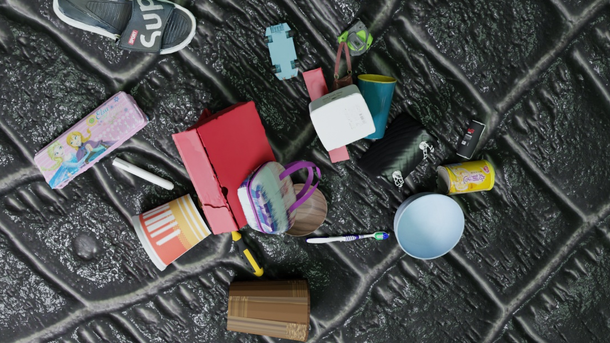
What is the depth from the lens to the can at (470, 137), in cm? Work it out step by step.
Edges: (478, 121), (462, 157)
Physical span across the view ≈ 8.5 cm
Span in pixels = √((478 − 462)² + (157 − 121)²) = 39 px
Focal length ≈ 510 px
Depth = focal length × physical span / span in pixels = 510 × 8.5 / 39 = 111.2 cm
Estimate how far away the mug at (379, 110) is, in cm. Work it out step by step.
Edges: (375, 74), (375, 139)
Physical span across the view ≈ 13.4 cm
Span in pixels = 139 − 74 = 65 px
Depth = focal length × physical span / span in pixels = 510 × 13.4 / 65 = 105.1 cm
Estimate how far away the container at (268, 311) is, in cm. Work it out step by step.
Edges: (227, 312), (310, 311)
Physical span across the view ≈ 17.9 cm
Span in pixels = √((310 − 227)² + (312 − 311)²) = 83 px
Depth = focal length × physical span / span in pixels = 510 × 17.9 / 83 = 110.0 cm
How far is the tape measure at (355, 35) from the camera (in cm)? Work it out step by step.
Edges: (339, 42), (362, 21)
Physical span across the view ≈ 6.2 cm
Span in pixels = √((362 − 339)² + (42 − 21)²) = 31 px
Depth = focal length × physical span / span in pixels = 510 × 6.2 / 31 = 102.0 cm
